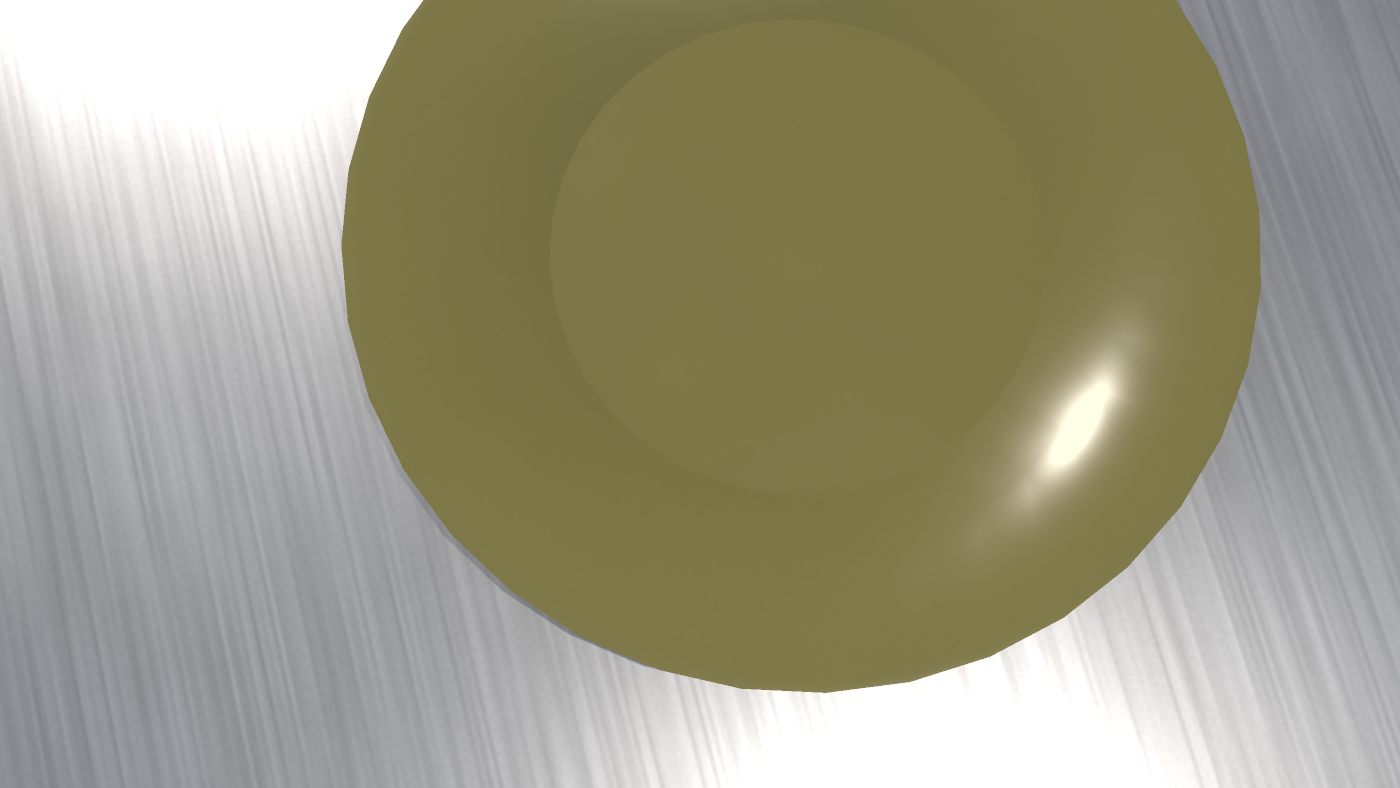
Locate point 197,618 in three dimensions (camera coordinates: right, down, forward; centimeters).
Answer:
(-8.4, 3.7, 30.3)

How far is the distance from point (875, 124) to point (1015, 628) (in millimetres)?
92

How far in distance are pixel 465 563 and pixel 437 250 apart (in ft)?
0.173

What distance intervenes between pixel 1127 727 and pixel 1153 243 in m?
0.080

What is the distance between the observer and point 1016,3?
1.034 feet

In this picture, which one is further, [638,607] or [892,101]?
[892,101]

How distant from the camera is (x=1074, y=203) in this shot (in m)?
0.311

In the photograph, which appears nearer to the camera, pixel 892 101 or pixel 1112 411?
pixel 1112 411

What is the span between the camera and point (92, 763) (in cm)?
29.8

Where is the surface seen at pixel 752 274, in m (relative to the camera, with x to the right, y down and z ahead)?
(0.009, -0.020, 0.312)

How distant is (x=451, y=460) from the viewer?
0.294m

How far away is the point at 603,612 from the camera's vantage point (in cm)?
28.8

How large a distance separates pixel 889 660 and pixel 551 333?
7.9 centimetres

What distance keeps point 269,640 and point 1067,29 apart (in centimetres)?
17.0

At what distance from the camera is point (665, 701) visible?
11.81 inches

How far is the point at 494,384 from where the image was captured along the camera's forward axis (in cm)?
30.1

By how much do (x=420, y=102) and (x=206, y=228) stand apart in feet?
0.148

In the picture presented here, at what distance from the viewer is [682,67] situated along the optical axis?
320 mm

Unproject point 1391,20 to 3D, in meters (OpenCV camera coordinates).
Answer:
(0.124, -0.067, 0.326)

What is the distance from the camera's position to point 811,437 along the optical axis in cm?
30.5
